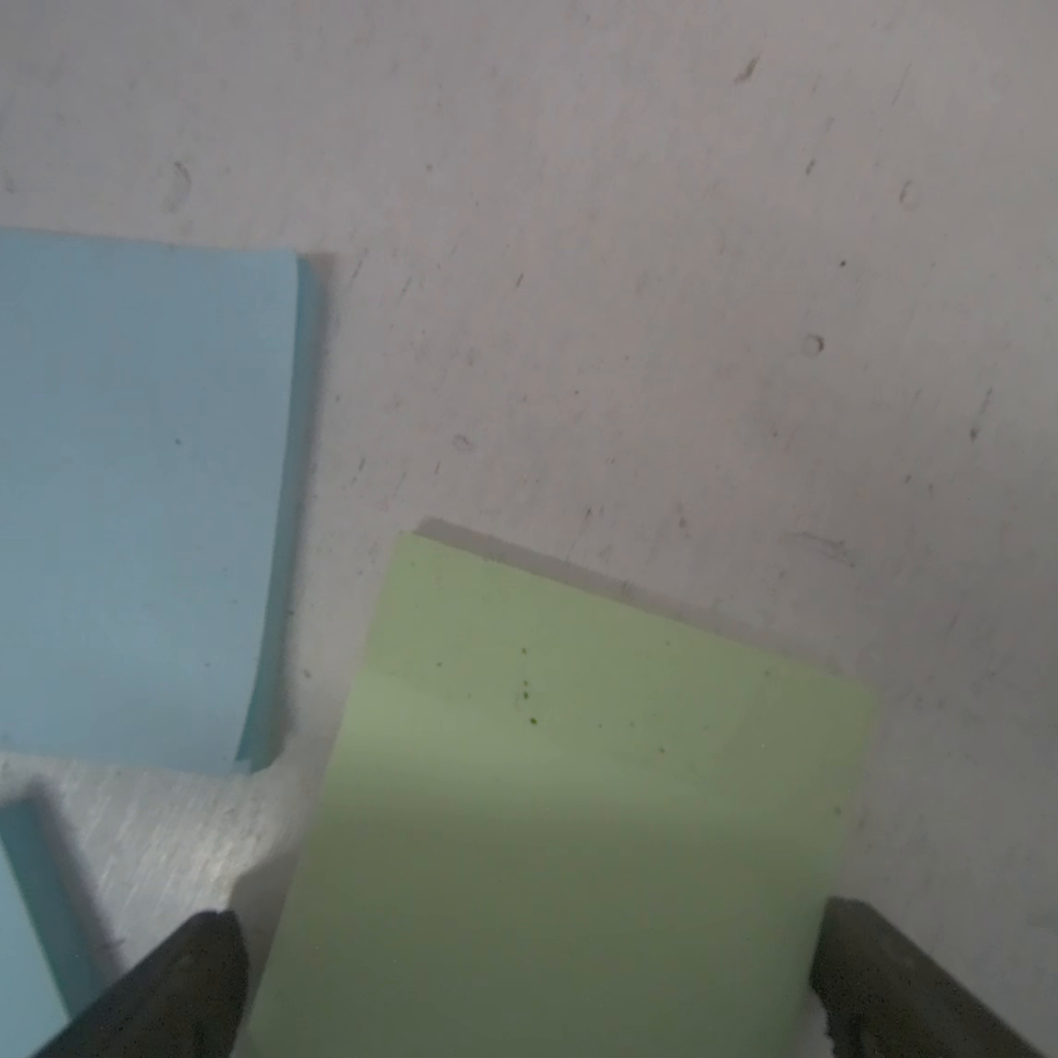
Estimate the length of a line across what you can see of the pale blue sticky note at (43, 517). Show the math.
Actual size ~ 7.9 cm
Edge pixels: (17, 749), (76, 237)
Size in the image = sqrt((76 - 17)**2 + (749 - 237)**2) = 515 px
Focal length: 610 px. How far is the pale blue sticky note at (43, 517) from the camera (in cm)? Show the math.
Depth = focal length * actual size / size in the image = 610 * 7.9 / 515 = 9.4 cm
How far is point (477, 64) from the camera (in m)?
0.108
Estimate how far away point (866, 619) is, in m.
0.101
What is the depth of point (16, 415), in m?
0.102
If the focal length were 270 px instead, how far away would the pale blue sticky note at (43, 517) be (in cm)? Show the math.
Depth = focal length * actual size / size in the image = 270 * 7.9 / 515 = 4.1 cm
